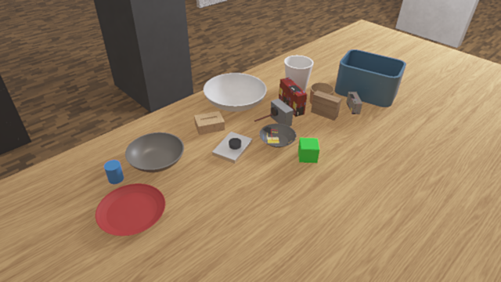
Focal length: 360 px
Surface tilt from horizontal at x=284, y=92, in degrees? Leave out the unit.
90
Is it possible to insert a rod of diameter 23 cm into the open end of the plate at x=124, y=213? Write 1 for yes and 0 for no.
0
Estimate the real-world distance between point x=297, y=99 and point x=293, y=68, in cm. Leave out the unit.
11
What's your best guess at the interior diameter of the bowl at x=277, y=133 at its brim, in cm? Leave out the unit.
9
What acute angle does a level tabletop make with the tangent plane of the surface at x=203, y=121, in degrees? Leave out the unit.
2
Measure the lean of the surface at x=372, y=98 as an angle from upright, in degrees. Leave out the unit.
0
